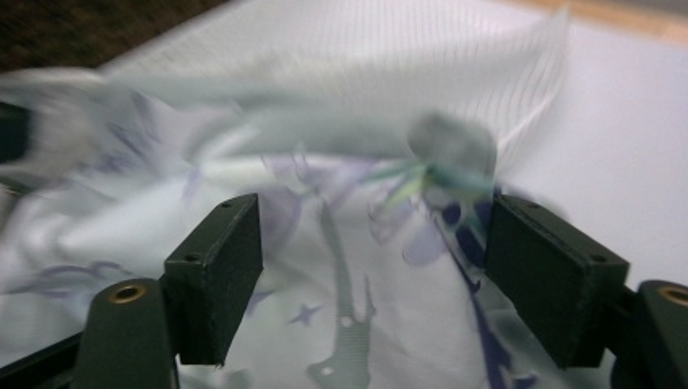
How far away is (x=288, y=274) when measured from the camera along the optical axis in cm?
13.2

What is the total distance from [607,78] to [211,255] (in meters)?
0.333

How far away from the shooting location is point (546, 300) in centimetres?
7.7

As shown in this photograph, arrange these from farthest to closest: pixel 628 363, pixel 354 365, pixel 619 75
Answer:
pixel 619 75
pixel 354 365
pixel 628 363

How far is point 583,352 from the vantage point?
0.231ft

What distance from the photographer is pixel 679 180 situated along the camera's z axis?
0.716 feet

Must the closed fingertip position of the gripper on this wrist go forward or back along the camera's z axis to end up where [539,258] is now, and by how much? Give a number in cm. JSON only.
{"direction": "back", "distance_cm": 3.4}

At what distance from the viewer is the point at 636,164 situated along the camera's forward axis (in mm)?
226

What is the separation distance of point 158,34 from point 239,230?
0.756 ft

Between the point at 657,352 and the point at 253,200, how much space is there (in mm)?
92

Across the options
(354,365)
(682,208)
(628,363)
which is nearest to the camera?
(628,363)

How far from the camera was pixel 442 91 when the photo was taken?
26.2 cm

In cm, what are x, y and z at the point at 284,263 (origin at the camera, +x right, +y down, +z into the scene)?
(-2.2, 2.6, 13.3)

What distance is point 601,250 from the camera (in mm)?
69

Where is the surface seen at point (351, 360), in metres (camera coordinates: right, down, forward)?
(0.003, 0.054, 0.113)

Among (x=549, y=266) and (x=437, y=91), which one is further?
(x=437, y=91)

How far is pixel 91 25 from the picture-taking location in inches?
8.20

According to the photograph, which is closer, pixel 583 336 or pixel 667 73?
pixel 583 336

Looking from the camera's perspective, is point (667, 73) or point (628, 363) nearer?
point (628, 363)

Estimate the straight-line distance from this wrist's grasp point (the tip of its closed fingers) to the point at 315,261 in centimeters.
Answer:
3.4

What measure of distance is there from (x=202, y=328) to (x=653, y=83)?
36.2cm

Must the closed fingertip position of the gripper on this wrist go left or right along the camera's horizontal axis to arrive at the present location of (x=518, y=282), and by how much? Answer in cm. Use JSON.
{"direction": "right", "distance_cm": 3.4}

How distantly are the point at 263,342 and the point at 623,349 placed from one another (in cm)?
9.9

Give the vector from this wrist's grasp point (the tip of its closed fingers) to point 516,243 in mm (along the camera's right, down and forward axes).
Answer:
(34, 6, -26)

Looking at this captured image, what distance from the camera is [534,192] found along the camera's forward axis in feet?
0.686

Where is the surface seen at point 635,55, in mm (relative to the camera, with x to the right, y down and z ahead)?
(250, -118, 300)

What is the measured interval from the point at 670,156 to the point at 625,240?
0.088 meters
